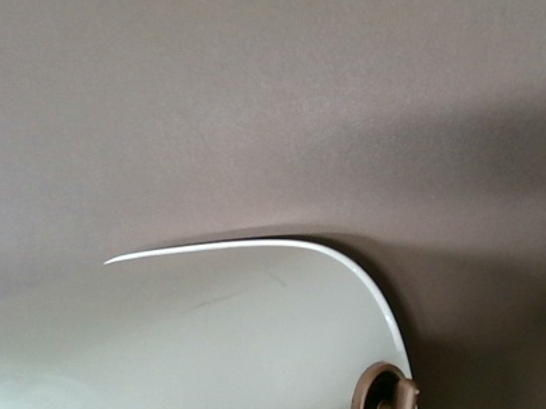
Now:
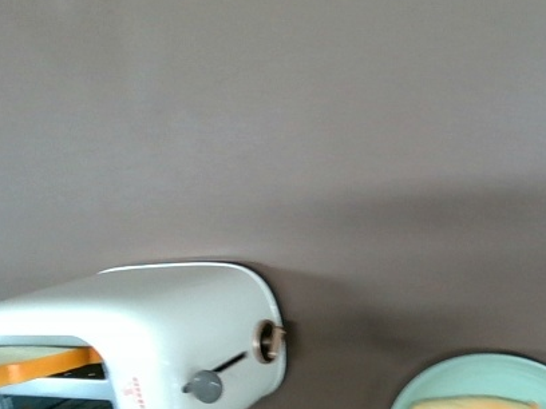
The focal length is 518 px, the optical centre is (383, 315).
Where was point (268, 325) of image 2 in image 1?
[384, 376]
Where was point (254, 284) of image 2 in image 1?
[350, 279]
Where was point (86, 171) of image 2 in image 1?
[71, 90]
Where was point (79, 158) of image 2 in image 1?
[58, 67]
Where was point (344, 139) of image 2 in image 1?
out of view
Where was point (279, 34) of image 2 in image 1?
out of view
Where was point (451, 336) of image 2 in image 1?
out of view
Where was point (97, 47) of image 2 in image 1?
out of view
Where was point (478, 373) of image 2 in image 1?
out of view
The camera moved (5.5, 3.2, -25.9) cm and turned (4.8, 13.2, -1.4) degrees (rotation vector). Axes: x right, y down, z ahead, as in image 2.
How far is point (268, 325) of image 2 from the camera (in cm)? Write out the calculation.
In image 1: (384, 376)
Lens distortion: small
With the camera's turn undone = (384, 376) rotated by (-4.8, -13.2, 1.4) degrees = (260, 422)
Shift in y = 422 - 325 = 97 px
Pixels from centre = 422 - 315 = 107 px
Depth = (focal length * move down - pixels from centre * move ahead) / shift = (518 * 3.2 - 107 * (-25.9)) / 97 = (1657.6 - (-2771.3)) / 97 = 4428.9 / 97 = 45.7 cm
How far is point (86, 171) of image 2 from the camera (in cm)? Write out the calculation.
In image 1: (71, 90)
Lens distortion: small
With the camera's turn undone = (71, 90) rotated by (-4.8, -13.2, 1.4) degrees = (-98, 93)
Shift in x = -98 - 86 = -184 px
Pixels from centre = -98 - 383 = -481 px
Depth = (focal length * move right - pixels from centre * move ahead) / shift = (518 * 5.5 - (-481) * (-25.9)) / (-184) = (2849 - 12457.9) / (-184) = -9608.9 / (-184) = 52.2 cm
